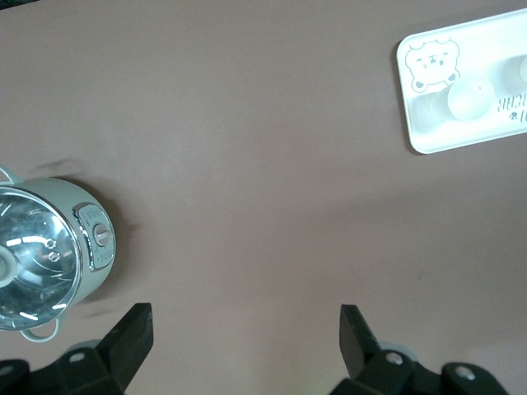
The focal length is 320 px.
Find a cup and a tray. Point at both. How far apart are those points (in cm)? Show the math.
Cup: pixel (468, 99), depth ≈ 56.4 cm
Tray: pixel (427, 136), depth ≈ 61.4 cm
Gap in the image plane ≈ 7.3 cm
Depth gap = 61.4 − 56.4 = 5.0 cm
Total distance = √(gap in the image plane² + depth gap²) = √(7.3² + 5.0²) = 8.8 cm
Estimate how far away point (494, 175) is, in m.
0.629
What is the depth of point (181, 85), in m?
0.604
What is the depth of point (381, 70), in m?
0.601
